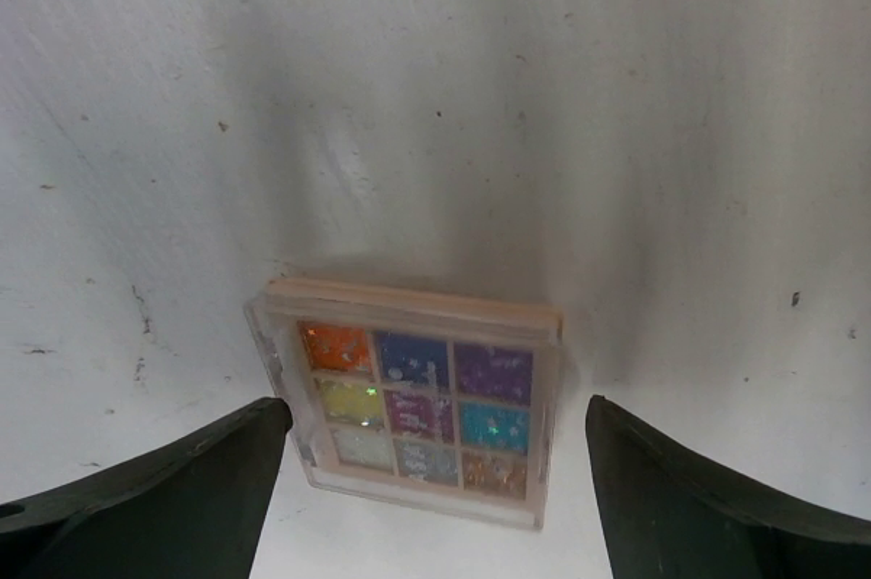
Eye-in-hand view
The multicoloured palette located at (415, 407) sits 0.5 centimeters from the gripper's fingertips.
